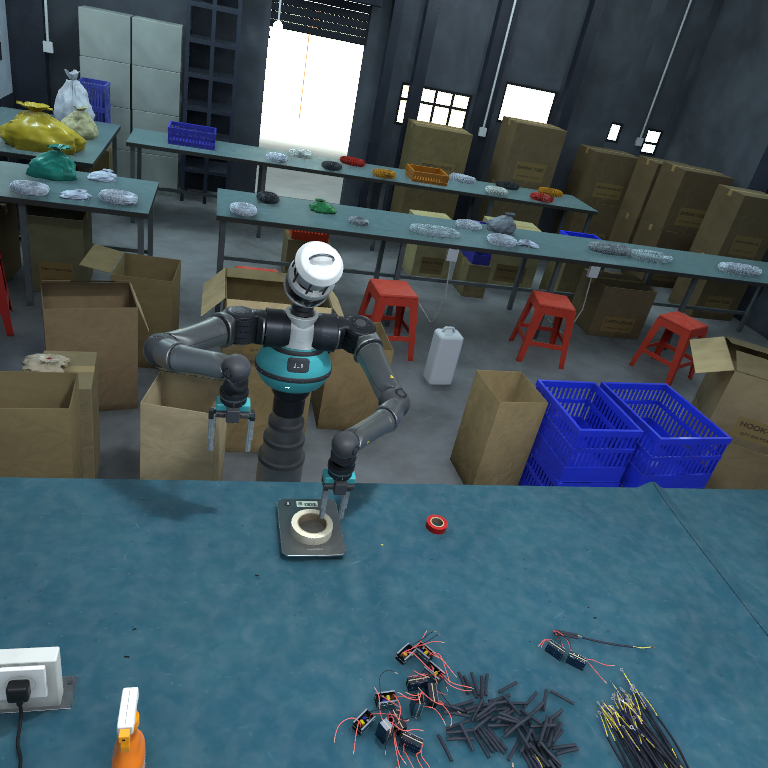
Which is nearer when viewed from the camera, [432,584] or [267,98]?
[432,584]

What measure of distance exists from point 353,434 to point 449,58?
20.954ft

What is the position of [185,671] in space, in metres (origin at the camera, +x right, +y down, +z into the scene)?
(-0.413, 0.598, 1.344)

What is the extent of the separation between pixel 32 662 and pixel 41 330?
125.09 inches

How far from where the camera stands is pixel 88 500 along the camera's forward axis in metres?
1.709

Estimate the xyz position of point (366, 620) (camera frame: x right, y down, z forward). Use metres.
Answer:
(-0.042, 0.565, 1.544)

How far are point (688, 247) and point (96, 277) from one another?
19.263 feet

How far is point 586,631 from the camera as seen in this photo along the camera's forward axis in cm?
164.5

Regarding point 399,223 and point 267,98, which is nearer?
point 399,223

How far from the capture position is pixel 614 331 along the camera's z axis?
5537mm

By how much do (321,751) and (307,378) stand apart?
1032 mm

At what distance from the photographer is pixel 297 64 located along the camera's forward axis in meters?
11.969

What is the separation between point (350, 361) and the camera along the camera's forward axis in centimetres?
335.6

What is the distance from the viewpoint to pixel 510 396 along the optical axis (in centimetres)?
339.8

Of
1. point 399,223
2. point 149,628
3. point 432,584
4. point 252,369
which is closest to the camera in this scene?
point 149,628

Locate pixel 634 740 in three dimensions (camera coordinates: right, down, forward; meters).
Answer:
(0.540, 0.769, 1.395)

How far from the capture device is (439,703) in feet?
4.565

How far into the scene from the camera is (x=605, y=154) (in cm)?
721.1

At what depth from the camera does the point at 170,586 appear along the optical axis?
1.521m

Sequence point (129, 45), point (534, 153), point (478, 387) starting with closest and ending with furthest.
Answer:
point (478, 387), point (129, 45), point (534, 153)

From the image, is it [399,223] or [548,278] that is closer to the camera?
[399,223]

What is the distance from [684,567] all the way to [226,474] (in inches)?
78.85

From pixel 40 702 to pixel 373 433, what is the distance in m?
0.897
